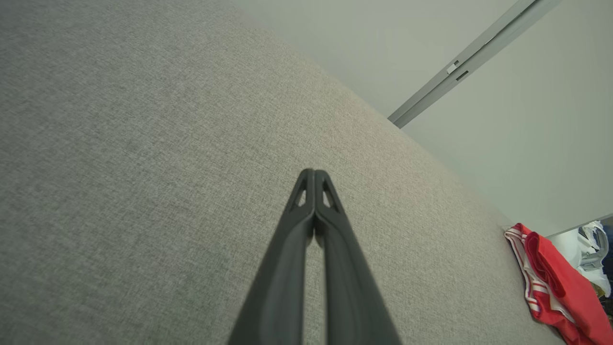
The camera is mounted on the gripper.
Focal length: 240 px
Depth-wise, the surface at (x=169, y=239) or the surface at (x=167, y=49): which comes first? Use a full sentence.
Checking the surface at (x=169, y=239) against the surface at (x=167, y=49), the one with less depth is the surface at (x=169, y=239).
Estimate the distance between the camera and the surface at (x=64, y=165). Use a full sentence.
The estimated depth of the surface at (x=64, y=165) from the camera is 12.2 cm.
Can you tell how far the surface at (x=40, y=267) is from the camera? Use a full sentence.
From where the picture was taken, the surface at (x=40, y=267) is about 10.0 cm away.
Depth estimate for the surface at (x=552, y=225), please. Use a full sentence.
By my estimate, the surface at (x=552, y=225) is 94.2 cm from the camera.
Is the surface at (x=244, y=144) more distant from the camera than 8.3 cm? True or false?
True
